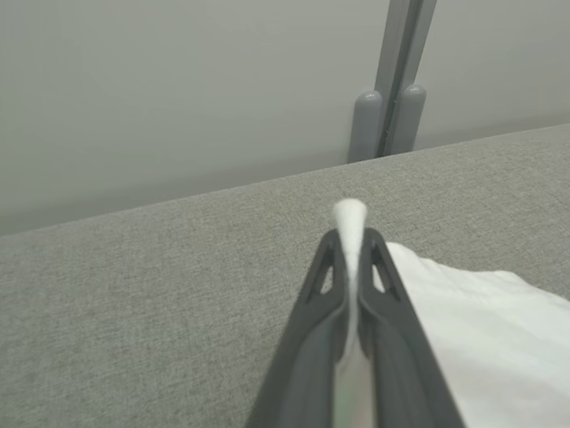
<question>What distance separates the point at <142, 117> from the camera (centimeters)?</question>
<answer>49.6 cm.</answer>
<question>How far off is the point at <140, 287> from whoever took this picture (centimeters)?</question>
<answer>20.4 cm.</answer>
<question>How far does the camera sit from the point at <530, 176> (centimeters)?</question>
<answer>24.2 cm.</answer>
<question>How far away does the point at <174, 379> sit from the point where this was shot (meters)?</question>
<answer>0.170 m.</answer>
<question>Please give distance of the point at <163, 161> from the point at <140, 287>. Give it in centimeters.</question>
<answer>36.8 cm.</answer>
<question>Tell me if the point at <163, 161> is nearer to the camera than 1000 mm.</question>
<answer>Yes.</answer>
